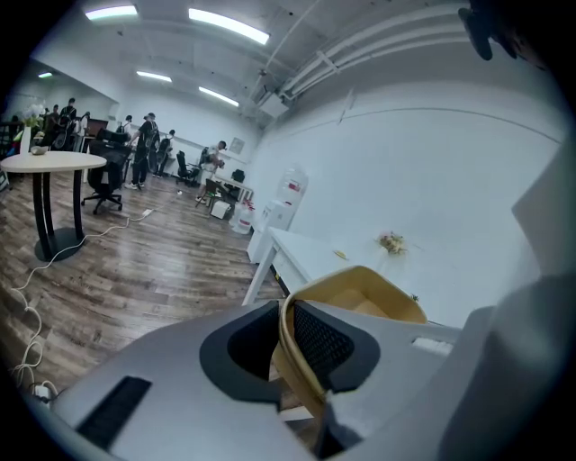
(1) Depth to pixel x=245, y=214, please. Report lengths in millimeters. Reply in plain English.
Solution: The estimated depth of pixel x=245, y=214 from the camera is 2378 mm.
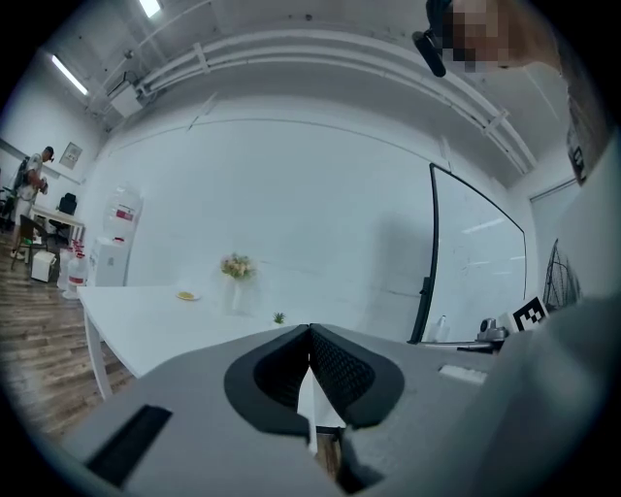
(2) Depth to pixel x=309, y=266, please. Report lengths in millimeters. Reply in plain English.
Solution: The estimated depth of pixel x=309, y=266 from the camera is 779 mm.
